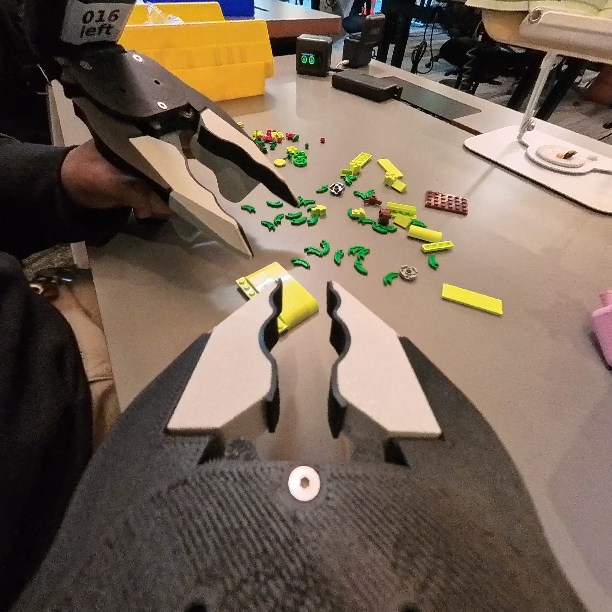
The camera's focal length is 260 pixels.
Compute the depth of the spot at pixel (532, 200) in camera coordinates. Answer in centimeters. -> Around 32.2 cm
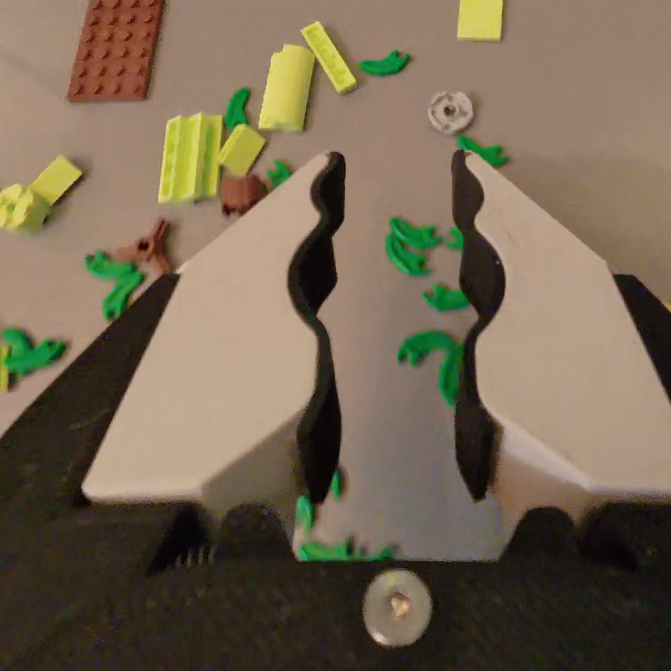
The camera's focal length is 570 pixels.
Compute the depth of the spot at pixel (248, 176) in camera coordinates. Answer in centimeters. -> Around 20.7 cm
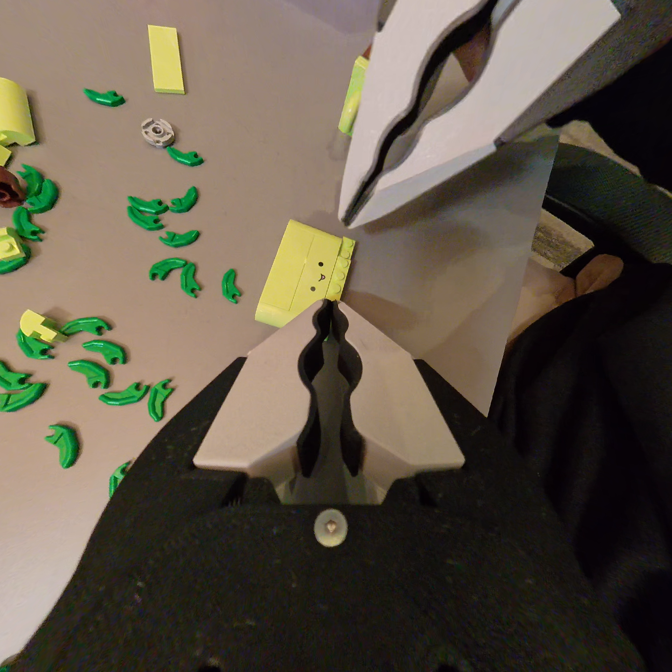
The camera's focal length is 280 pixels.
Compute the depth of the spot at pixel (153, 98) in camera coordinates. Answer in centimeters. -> Around 16.8 cm
